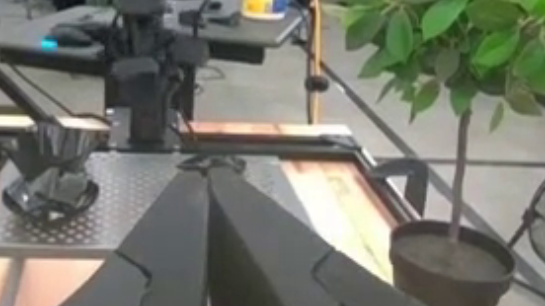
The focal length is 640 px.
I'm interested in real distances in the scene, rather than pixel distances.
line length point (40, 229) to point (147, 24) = 13.3 in
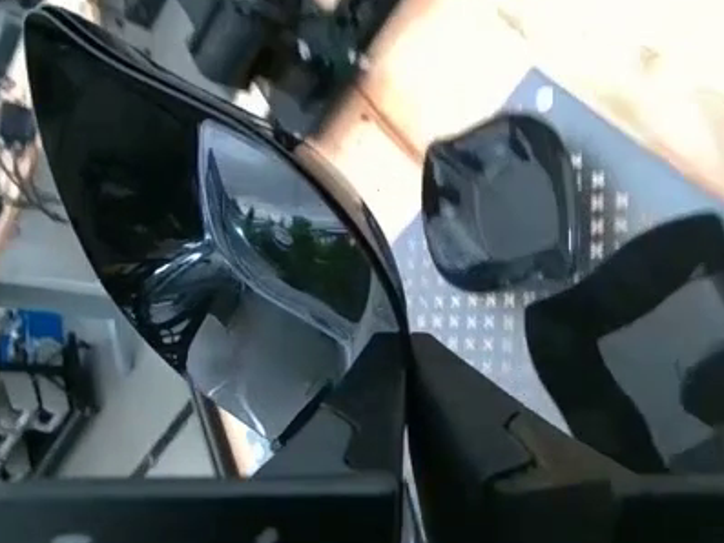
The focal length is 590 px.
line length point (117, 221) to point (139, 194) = 0.4 in
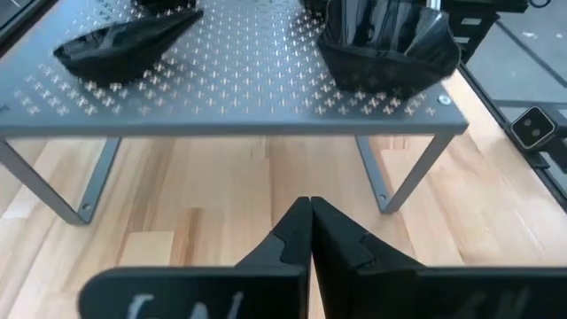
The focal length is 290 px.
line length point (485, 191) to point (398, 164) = 4.1 in
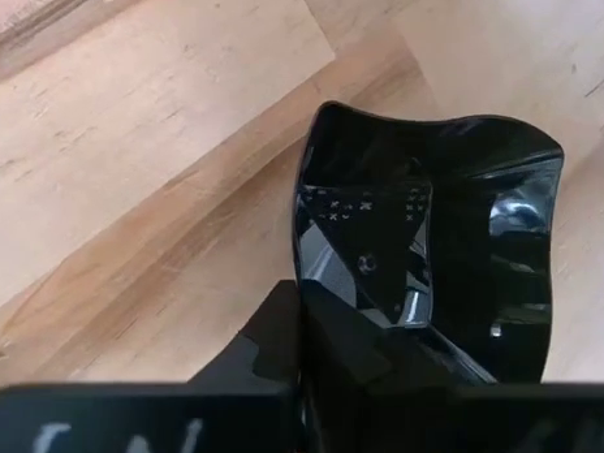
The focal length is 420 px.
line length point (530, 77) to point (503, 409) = 6.8 in
